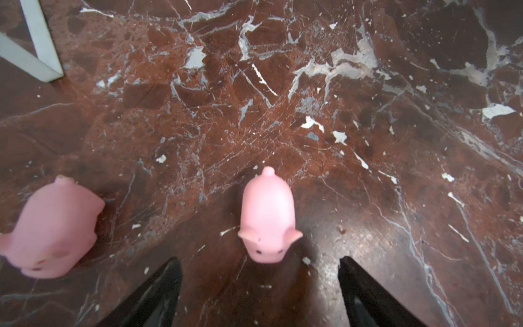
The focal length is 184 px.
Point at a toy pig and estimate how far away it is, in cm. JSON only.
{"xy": [267, 218], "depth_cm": 9.7}
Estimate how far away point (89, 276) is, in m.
0.109
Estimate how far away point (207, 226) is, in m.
0.118
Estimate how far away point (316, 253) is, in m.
0.117
